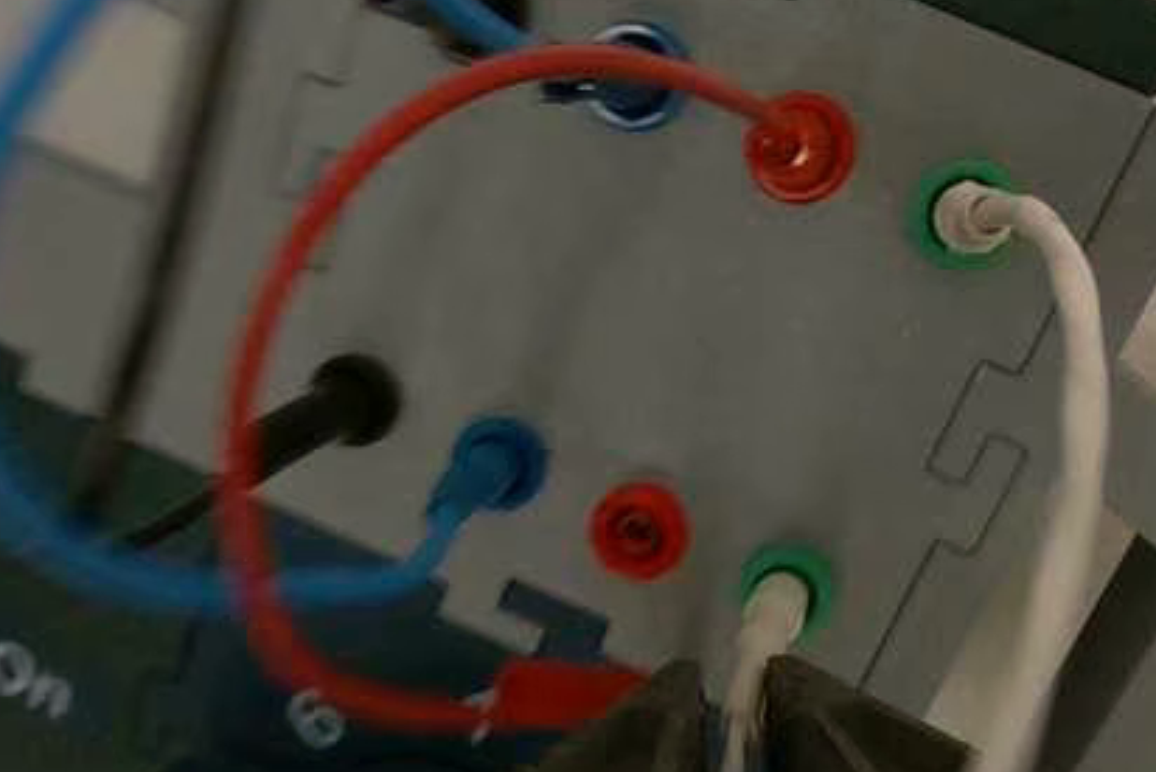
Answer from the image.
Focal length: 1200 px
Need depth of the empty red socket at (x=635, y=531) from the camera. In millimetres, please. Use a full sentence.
Along the camera's viewing axis, the empty red socket at (x=635, y=531) is 163 millimetres out.
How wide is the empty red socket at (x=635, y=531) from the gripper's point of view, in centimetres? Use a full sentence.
In reality, the empty red socket at (x=635, y=531) is 1.4 centimetres wide.
